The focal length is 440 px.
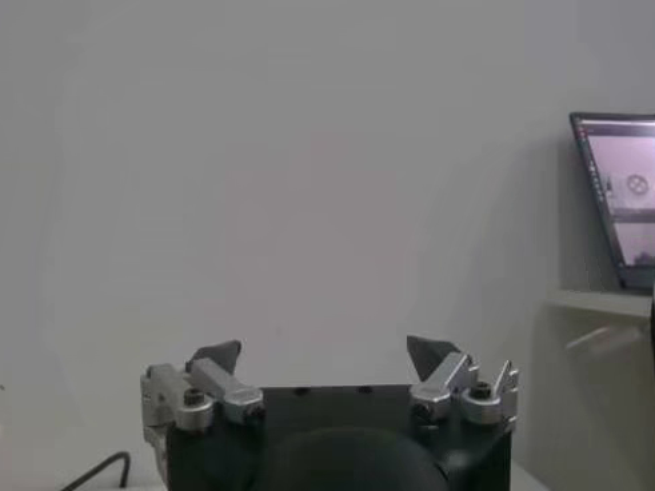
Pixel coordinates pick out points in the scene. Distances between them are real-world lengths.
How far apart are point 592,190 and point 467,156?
180 mm

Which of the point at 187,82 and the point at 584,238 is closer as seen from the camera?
the point at 187,82

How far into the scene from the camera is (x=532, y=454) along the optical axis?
2.126 ft

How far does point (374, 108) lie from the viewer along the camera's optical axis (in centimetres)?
62.7

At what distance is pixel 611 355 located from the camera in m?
0.582

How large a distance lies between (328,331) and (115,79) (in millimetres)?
427

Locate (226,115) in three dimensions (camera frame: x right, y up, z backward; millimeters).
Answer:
(-135, 172, -581)

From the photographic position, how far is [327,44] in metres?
0.617

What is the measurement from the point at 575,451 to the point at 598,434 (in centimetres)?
4.1

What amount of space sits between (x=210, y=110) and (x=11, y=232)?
0.937 ft

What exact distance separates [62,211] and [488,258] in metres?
0.579

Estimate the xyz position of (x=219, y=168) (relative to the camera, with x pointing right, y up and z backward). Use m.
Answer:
(-0.142, 0.100, -0.574)

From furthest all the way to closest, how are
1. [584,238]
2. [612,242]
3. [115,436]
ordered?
[584,238], [612,242], [115,436]

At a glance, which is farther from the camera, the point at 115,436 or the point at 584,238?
the point at 584,238

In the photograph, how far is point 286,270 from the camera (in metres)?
0.587

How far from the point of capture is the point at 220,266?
0.568m

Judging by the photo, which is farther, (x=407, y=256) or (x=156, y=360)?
(x=407, y=256)

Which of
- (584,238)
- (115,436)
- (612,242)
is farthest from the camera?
(584,238)

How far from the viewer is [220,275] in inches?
22.35

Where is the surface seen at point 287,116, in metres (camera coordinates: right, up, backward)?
(-0.055, 0.175, -0.599)

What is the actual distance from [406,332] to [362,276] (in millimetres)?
101

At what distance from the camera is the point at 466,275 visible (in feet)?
2.103

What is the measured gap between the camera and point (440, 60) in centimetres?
65.4
